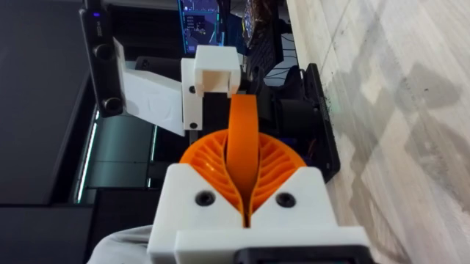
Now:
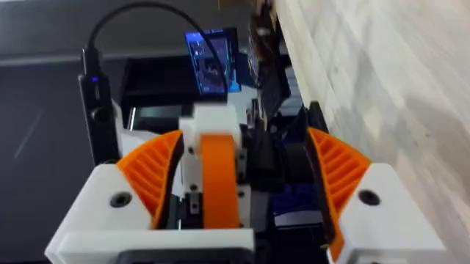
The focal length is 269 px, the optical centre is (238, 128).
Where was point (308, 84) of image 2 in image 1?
[308, 47]
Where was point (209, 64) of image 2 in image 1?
[198, 22]
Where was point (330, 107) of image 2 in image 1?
[329, 69]
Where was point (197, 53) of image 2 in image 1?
[186, 8]
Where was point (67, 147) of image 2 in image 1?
[36, 91]
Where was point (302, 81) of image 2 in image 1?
[300, 43]
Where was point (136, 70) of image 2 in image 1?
[116, 18]
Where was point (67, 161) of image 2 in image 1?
[36, 106]
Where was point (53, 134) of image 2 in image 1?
[20, 76]
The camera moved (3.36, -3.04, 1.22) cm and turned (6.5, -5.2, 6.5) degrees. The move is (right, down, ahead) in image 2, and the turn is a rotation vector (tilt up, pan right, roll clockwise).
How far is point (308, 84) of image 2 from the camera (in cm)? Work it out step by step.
Same point in image 1: (308, 47)
Lens distortion: small
Without the rotation = (308, 47) rotated by (-6.5, 5.2, -6.5) degrees = (324, 69)
Disparity in x = 324 - 308 = 16 px
Pixels from centre = 324 - 238 = 86 px
Depth = (focal length × move right - pixels from centre × move ahead) / disparity = (269 × 3.36 - 86 × 1.22) / 16 = (903.84 - 104.92) / 16 = 798.92 / 16 = 49.9 cm
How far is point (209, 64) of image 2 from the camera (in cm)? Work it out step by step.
Same point in image 1: (198, 22)
Lens distortion: small
Without the rotation = (198, 22) rotated by (-6.5, 5.2, -6.5) degrees = (214, 60)
Disparity in x = 214 - 209 = 5 px, too small to triangulate
Depth ≈ 197.2 cm
